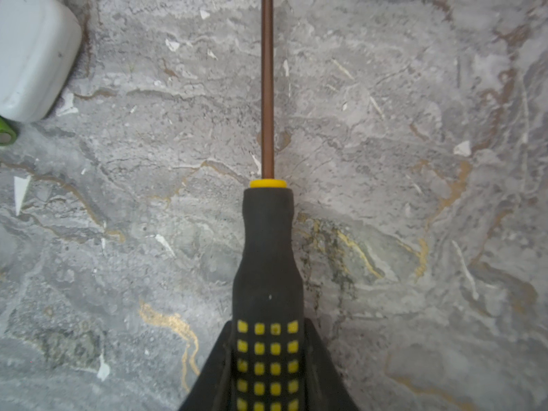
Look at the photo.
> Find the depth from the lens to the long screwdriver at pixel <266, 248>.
Its depth is about 7.3 cm.
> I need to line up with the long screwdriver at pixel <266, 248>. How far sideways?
Just about 0.1 cm to the right.
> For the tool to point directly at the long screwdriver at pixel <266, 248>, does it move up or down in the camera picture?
Move up in the image.
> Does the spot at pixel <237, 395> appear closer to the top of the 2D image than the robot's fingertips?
No.
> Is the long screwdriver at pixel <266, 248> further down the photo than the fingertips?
No.
